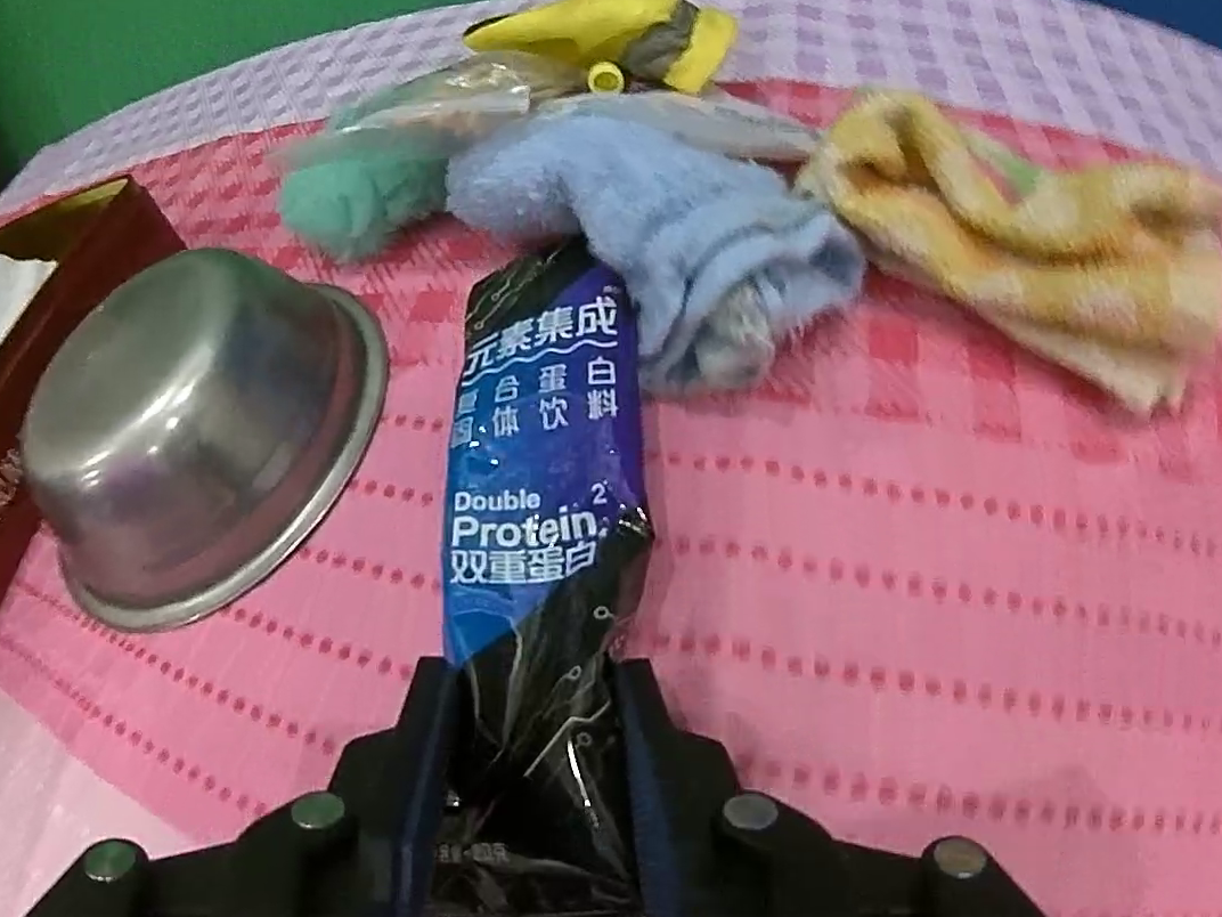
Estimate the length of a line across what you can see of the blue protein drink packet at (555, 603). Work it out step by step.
Physical size ≈ 3.5 cm
Endpoints: (445, 601), (636, 605)
Size in the image = √((636 - 445)² + (605 - 601)²) = 191 px
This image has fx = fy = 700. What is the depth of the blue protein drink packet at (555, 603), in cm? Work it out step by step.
Distance = focal length × physical size / size in the image = 700 × 3.5 / 191 = 12.8 cm
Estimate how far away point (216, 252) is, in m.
0.19
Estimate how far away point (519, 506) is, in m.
0.14
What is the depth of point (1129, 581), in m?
0.11
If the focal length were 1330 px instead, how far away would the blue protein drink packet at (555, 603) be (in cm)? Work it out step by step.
Distance = focal length × physical size / size in the image = 1330 × 3.5 / 191 = 24.4 cm
